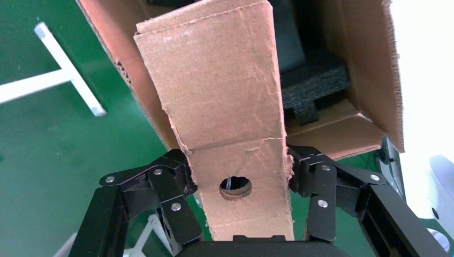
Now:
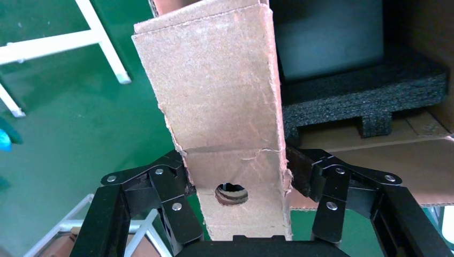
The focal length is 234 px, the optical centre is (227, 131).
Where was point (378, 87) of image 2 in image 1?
[298, 82]
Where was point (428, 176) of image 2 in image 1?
[338, 143]
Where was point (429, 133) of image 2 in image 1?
[344, 113]
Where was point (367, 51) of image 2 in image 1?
[293, 56]
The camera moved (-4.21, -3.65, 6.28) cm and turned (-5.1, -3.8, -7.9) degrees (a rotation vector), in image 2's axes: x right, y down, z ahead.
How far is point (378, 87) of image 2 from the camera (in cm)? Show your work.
Same point in image 1: (298, 82)
Lens distortion: small
Without the rotation = (298, 82) rotated by (5.1, 3.8, 7.9) degrees = (325, 70)
Parallax in x = 325 − 378 = -53 px
Pixels from centre = 325 − 227 = 98 px
Depth = (focal length × move right − pixels from centre × move ahead) ÷ parallax = (234 × (-4.21) − 98 × 6.28) ÷ (-53) = (-985.14 − 615.44) ÷ (-53) = -1600.58 ÷ (-53) = 30.2 cm
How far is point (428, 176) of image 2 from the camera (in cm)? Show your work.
Same point in image 1: (338, 143)
Lens distortion: small
Without the rotation = (338, 143) rotated by (5.1, 3.8, 7.9) degrees = (356, 139)
Parallax in x = 356 − 428 = -72 px
Pixels from centre = 356 − 227 = 129 px
Depth = (focal length × move right − pixels from centre × move ahead) ÷ parallax = (234 × (-4.21) − 129 × 6.28) ÷ (-72) = (-985.14 − 810.12) ÷ (-72) = -1795.26 ÷ (-72) = 24.9 cm
